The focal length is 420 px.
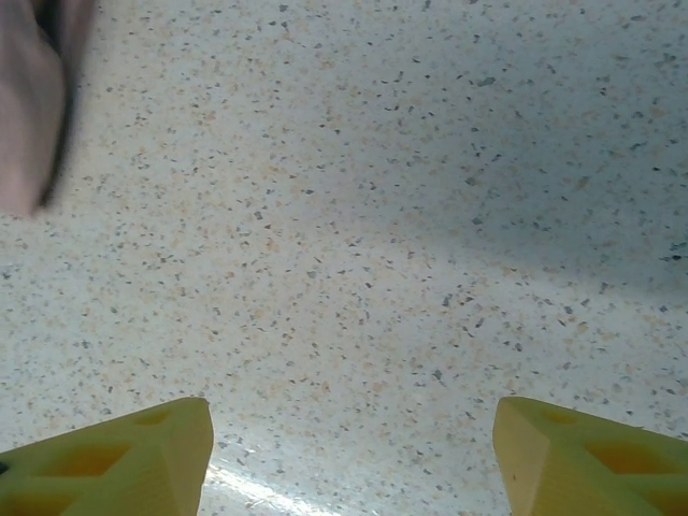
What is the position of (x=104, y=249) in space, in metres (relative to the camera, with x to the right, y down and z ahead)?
(-0.132, -0.007, 0.228)

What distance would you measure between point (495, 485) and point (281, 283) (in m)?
0.125

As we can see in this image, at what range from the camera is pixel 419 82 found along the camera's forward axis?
188mm

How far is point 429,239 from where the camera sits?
0.600 feet

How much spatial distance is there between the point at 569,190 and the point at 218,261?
16.1 cm

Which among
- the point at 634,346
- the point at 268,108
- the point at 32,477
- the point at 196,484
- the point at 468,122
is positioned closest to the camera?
the point at 32,477

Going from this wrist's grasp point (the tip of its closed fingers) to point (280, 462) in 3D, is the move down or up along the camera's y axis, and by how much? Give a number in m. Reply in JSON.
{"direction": "down", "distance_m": 0.058}

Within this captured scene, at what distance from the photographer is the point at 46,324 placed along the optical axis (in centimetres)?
23.6

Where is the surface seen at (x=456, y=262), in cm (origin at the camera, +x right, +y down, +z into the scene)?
(4.7, 0.0, 17.9)

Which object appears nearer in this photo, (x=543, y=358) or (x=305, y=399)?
(x=543, y=358)

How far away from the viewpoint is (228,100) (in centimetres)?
21.4

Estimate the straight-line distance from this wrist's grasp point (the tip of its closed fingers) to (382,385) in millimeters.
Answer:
94

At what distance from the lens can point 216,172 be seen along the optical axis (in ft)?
0.699

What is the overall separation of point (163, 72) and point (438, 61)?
0.146 metres

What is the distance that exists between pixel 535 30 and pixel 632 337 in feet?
0.431

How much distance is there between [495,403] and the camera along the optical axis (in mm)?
171

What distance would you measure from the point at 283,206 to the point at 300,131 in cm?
3.7

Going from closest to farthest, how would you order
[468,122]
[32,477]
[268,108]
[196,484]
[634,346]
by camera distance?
[32,477], [196,484], [634,346], [468,122], [268,108]

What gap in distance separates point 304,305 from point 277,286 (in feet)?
0.054

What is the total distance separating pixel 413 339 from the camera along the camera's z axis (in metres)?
0.182

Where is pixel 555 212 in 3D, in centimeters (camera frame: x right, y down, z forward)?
(8.5, -2.0, 17.0)

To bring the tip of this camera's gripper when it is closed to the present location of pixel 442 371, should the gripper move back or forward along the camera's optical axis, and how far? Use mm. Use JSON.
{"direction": "forward", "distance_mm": 85}

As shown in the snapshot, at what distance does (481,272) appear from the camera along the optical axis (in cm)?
17.6

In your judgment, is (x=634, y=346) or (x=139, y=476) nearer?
(x=139, y=476)

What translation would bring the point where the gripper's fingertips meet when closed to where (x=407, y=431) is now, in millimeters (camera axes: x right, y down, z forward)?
(25, 38, 87)

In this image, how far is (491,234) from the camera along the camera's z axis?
0.176 m

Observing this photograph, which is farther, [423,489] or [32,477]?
[423,489]
